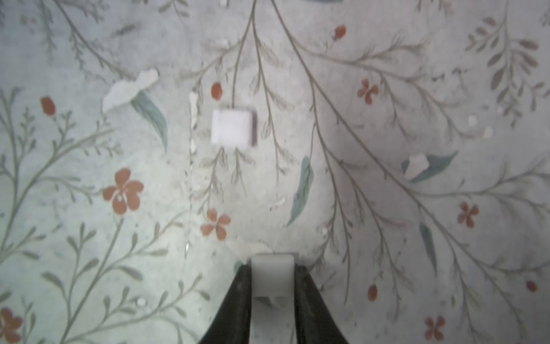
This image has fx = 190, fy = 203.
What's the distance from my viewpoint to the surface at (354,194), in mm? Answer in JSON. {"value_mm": 103}
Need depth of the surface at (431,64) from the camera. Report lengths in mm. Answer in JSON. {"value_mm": 107}
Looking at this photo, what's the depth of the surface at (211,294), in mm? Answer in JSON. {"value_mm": 96}
